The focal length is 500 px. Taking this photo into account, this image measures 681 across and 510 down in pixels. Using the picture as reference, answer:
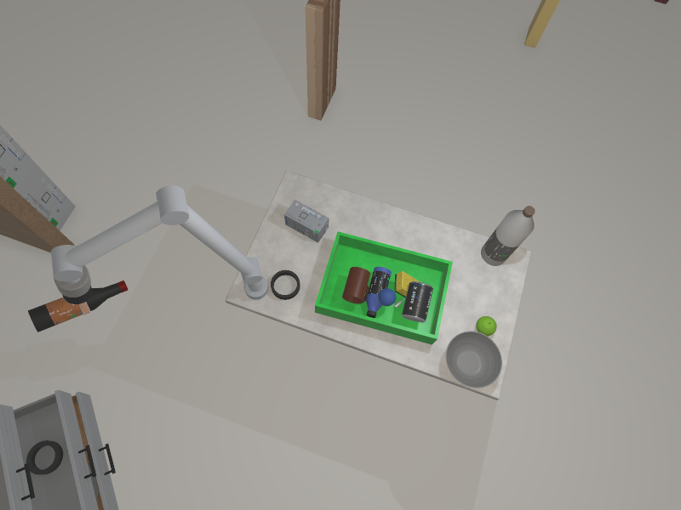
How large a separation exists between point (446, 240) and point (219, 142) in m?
1.442

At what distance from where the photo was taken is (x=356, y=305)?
5.222 ft

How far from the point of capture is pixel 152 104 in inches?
105.19

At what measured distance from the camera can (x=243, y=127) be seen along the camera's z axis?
2641mm

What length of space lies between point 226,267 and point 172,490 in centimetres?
95.2

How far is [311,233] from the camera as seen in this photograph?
1.637 m

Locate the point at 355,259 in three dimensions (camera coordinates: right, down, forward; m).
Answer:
(0.049, 0.015, 1.654)

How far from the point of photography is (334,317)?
157.2 cm

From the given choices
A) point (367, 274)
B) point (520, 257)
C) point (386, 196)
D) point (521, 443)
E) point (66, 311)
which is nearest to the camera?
point (66, 311)

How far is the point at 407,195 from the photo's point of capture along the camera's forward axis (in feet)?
8.269

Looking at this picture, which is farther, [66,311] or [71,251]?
[66,311]

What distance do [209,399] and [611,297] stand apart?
74.35 inches

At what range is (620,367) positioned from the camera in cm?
222.3

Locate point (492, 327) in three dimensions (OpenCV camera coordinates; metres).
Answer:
(0.465, 0.223, 1.529)

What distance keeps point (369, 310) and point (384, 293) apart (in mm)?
79

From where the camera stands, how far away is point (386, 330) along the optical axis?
1.545 m

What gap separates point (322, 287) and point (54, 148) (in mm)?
1837

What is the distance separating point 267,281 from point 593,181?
6.242 feet

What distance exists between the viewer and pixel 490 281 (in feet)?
5.403

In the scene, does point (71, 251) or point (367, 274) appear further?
point (367, 274)

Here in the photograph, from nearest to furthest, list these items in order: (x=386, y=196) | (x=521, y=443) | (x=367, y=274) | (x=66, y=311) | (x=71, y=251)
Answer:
1. (x=71, y=251)
2. (x=66, y=311)
3. (x=367, y=274)
4. (x=521, y=443)
5. (x=386, y=196)

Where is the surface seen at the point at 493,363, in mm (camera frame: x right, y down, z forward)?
(463, 329, 1512)

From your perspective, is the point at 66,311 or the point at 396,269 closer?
the point at 66,311
